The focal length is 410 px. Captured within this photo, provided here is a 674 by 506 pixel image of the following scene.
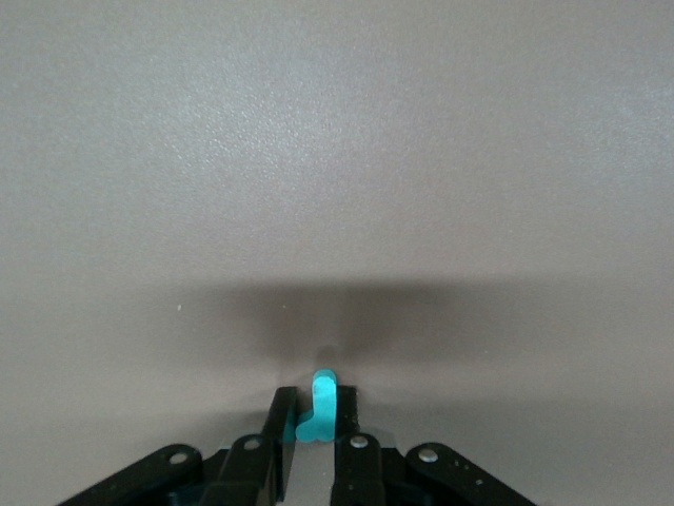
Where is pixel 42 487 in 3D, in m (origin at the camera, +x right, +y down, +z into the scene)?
(-0.114, 0.088, 0.156)

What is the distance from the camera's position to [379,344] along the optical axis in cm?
15.8

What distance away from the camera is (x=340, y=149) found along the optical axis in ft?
0.493

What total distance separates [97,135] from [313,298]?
98 millimetres

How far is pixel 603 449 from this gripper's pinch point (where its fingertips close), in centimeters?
12.0

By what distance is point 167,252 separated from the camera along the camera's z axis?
5.93 inches

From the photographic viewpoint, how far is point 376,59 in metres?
0.148

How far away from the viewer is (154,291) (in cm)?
15.2

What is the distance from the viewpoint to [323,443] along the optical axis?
159 mm

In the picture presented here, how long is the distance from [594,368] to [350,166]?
12.7 cm

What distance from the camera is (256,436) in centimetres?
12.0

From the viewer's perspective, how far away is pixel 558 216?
0.157 metres

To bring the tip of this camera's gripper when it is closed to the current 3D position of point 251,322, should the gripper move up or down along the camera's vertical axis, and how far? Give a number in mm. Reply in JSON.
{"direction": "up", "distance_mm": 38}

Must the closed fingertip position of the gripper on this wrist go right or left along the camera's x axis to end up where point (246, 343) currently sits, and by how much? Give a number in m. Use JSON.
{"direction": "left", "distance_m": 0.025}

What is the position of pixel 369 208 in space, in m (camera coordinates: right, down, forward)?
(0.011, -0.018, 0.153)

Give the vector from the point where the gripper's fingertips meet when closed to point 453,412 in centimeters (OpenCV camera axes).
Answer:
(5.5, -0.1, -0.2)

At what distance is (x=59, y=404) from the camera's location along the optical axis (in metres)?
0.153

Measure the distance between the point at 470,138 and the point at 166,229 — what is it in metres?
0.118

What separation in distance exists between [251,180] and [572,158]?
0.122 m

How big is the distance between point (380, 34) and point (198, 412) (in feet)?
0.516

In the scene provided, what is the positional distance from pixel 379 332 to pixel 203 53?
121mm

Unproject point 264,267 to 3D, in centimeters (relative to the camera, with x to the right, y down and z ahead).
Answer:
(-2.8, 0.4, 15.3)
